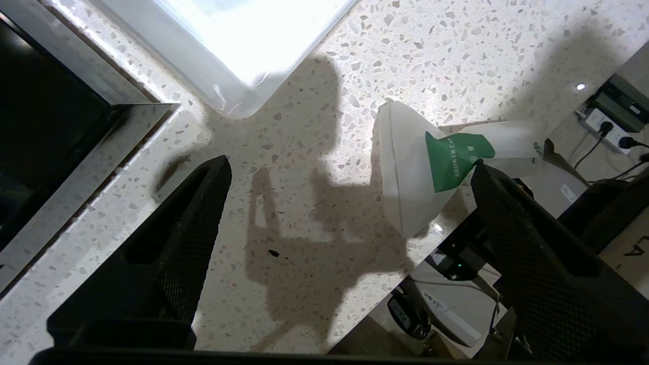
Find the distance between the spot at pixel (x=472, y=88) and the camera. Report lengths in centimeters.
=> About 17.6 cm from the camera.
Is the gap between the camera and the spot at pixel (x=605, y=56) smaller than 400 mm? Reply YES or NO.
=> YES
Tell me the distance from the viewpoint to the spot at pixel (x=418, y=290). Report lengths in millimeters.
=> I'd say 933 mm.
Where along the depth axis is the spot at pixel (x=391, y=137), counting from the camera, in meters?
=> It's about 0.158 m away.
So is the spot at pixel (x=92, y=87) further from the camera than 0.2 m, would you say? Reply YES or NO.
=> NO
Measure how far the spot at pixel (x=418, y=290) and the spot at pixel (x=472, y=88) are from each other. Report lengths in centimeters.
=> My estimate is 85.5 cm.
